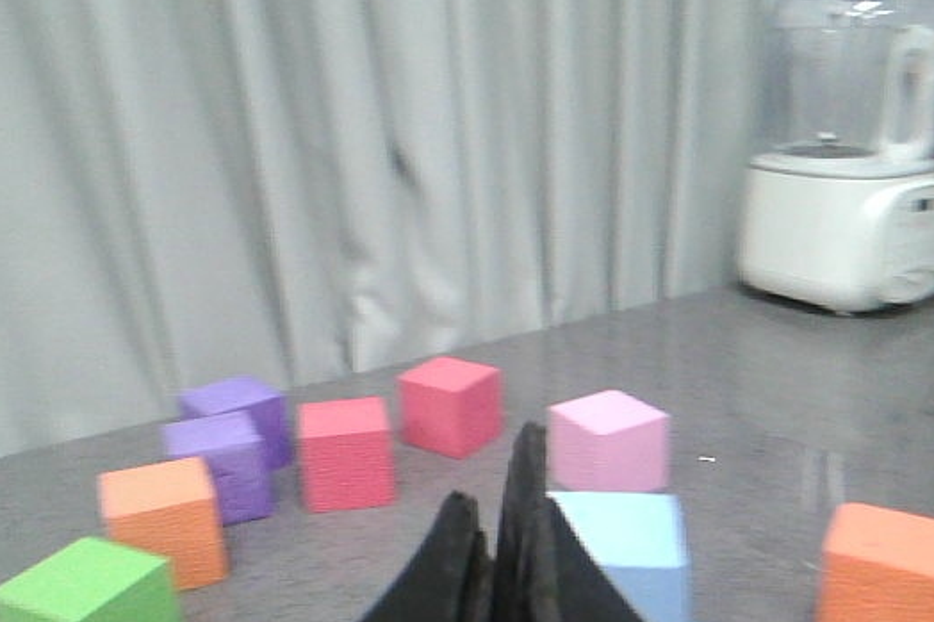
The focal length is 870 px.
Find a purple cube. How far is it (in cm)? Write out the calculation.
Position in the image: (229, 442)
Edges: (209, 418), (230, 523)
Span in pixels = sqrt((230 - 209)^2 + (523 - 418)^2) = 107 px
Real span: about 7.6 cm
Depth = focal length * real span / span in pixels = 870 * 7.6 / 107 = 61.8 cm
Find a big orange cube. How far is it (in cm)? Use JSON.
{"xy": [890, 560], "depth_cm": 45.6}
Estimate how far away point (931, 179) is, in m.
1.022
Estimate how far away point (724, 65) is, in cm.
107.0
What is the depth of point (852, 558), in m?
0.461
